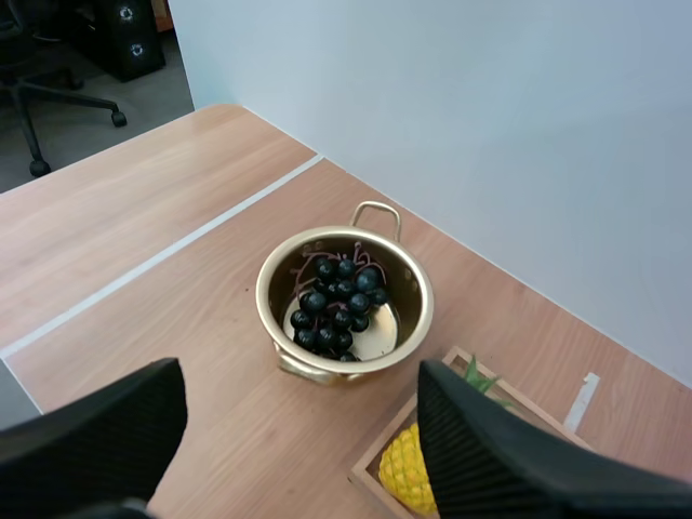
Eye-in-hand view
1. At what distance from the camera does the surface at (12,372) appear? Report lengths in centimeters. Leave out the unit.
39
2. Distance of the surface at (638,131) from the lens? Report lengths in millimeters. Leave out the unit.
336
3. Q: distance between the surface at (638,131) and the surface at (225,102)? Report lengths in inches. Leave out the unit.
24
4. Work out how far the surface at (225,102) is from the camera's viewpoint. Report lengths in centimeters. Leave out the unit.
72
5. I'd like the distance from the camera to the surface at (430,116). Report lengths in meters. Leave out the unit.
0.46
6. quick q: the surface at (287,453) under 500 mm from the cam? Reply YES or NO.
YES
